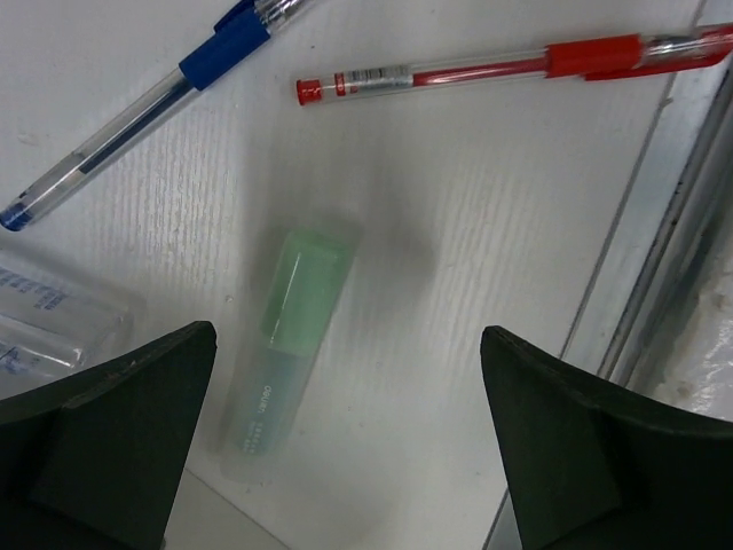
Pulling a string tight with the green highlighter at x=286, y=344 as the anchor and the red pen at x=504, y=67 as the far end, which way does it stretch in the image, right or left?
right
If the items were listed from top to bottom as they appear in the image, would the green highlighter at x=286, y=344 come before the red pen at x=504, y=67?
no
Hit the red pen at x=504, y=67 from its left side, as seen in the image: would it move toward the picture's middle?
no
